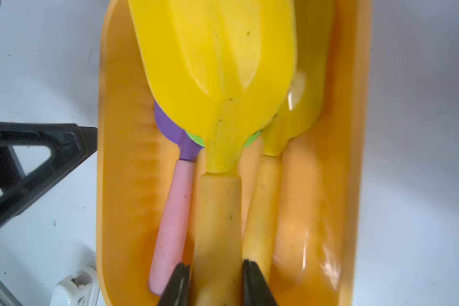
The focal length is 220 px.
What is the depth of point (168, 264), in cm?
17.5
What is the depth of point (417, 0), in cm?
14.6
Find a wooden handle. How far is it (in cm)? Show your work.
Pixel: (259, 240)
Edge pixels: (247, 215), (277, 219)
Apparent span = √((277 - 247)² + (219 - 215)²) = 30 px
Physical span ≈ 2.2 cm
Distance from the camera = focal length · physical span / apparent span = 220 · 2.2 / 30 = 16.1 cm
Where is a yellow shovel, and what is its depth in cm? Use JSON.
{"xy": [210, 2], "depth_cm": 9.8}
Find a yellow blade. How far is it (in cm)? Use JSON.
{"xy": [299, 110], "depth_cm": 15.4}
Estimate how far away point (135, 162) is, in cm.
19.0
